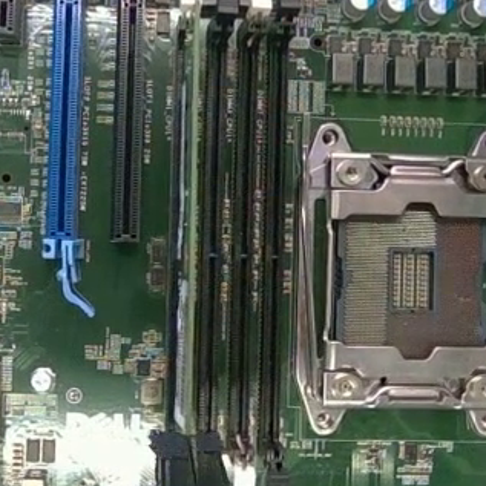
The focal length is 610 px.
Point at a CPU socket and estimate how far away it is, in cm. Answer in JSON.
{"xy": [416, 316], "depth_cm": 20.2}
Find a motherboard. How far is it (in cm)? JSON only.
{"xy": [253, 151], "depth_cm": 20.3}
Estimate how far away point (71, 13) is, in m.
0.20
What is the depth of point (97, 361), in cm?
20.1
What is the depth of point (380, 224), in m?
0.20
